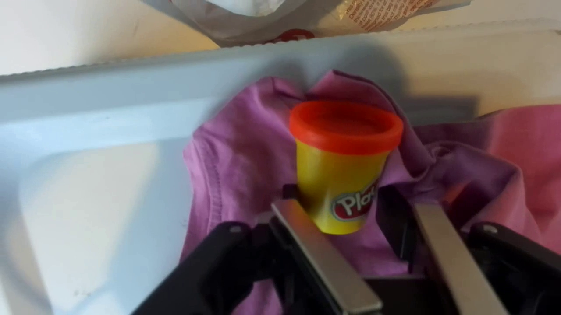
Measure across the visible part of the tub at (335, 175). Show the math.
Real size ~ 6.4 cm
Edge pixels: (346, 101), (346, 234)
Apparent size = 234 - 101 = 133 px
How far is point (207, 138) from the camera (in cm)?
17.2
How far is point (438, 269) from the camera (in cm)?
9.3
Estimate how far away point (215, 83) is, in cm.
17.4
